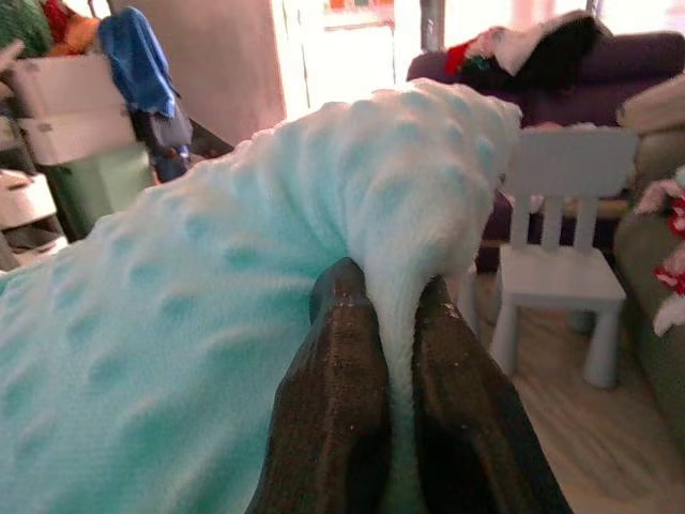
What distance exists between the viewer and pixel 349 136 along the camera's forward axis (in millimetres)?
112

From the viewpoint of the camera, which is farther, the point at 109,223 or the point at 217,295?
the point at 109,223

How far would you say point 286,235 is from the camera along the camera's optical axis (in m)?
0.12

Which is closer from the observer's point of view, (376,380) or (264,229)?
(376,380)

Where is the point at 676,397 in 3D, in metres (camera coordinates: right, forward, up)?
(0.718, 0.925, -0.300)

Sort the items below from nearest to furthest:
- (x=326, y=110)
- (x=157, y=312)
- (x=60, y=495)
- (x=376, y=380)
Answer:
(x=376, y=380) < (x=60, y=495) < (x=157, y=312) < (x=326, y=110)

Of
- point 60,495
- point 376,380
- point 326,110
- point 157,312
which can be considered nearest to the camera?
point 376,380

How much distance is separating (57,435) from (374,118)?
10.4 cm

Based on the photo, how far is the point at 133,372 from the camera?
0.311ft

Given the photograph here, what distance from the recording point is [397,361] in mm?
67

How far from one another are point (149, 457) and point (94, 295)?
0.182 feet

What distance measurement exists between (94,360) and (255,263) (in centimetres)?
4.3

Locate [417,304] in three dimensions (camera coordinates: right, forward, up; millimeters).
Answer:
(13, 72, -8)

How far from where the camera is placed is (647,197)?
1.16 metres

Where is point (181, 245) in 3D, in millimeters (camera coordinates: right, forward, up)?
(-44, 119, 3)

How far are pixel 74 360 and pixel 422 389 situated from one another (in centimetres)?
8.7

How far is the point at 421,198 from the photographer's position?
8.3 cm

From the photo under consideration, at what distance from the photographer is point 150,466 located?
0.268ft

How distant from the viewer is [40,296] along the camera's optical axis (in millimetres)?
134

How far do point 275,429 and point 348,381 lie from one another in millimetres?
12

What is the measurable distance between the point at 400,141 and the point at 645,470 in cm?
121.9

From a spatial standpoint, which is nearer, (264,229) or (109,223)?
(264,229)

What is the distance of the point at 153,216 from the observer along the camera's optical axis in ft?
0.44
